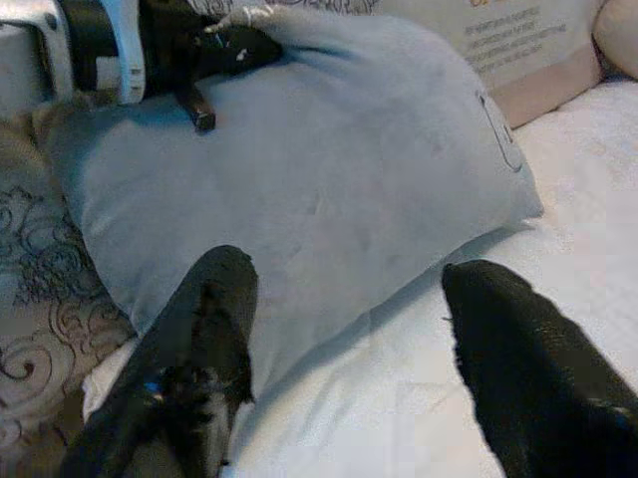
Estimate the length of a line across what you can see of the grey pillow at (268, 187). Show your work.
Actual size ≈ 34.4 cm
Edges: (108, 290), (464, 63)
Size in the image = √((464 - 108)² + (290 - 63)²) = 422 px
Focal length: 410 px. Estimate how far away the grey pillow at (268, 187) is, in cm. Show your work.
Distance = focal length · actual size / size in the image = 410 · 34.4 / 422 = 33.4 cm
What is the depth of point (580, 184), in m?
0.55
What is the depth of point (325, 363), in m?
0.32
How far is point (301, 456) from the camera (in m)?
0.27
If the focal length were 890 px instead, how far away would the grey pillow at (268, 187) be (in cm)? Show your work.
Distance = focal length · actual size / size in the image = 890 · 34.4 / 422 = 72.5 cm
